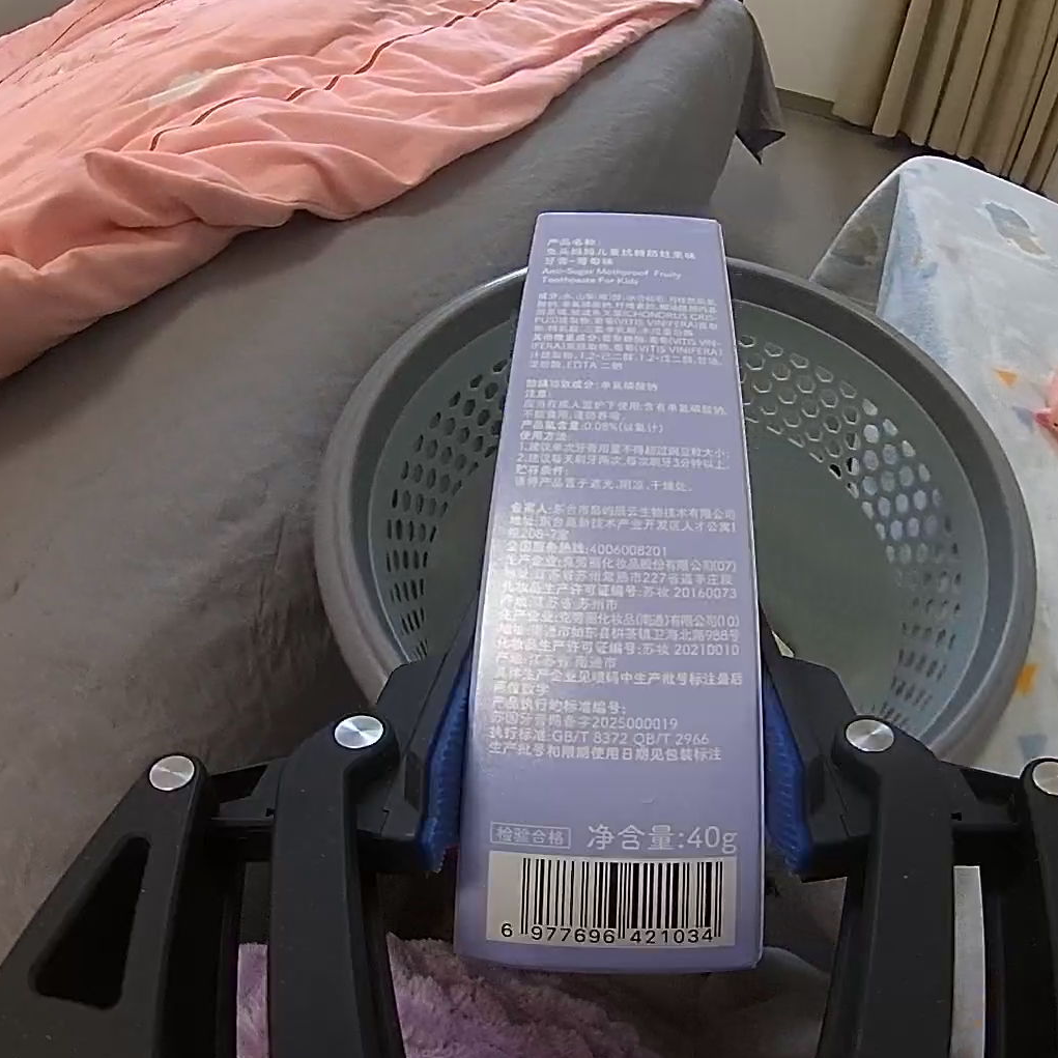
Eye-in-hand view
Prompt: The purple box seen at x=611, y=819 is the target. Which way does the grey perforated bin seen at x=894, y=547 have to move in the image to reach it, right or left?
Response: left

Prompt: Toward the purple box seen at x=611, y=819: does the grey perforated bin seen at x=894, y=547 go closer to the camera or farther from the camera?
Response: closer

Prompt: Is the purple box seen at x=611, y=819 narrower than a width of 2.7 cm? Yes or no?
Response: No.

